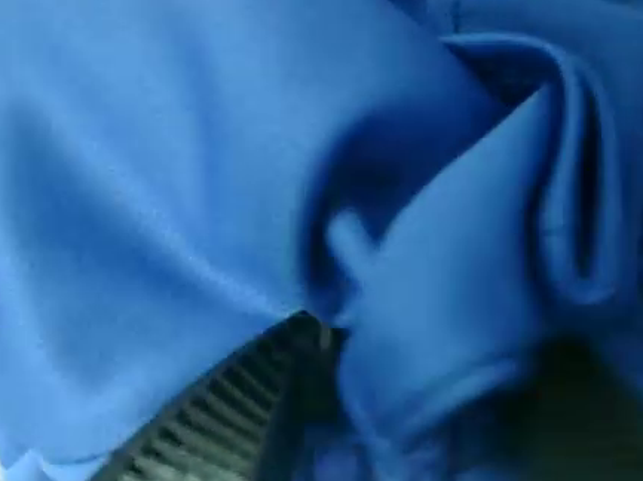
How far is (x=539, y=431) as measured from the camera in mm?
93

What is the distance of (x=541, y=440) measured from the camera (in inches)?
3.56

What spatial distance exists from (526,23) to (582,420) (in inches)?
2.92

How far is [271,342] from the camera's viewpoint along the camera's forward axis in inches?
4.66

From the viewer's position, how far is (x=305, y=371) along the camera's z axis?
0.118m

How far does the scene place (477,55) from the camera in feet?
0.372

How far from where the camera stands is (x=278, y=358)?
0.376 ft

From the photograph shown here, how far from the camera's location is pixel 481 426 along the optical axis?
0.331 feet

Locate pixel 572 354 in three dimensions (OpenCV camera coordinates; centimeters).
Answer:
(4.2, 1.9, 11.0)

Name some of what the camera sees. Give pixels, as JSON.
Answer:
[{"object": "blue shirt", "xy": [168, 149]}]

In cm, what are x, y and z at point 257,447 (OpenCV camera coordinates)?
(-0.9, 2.9, 9.6)

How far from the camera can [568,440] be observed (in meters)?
0.090
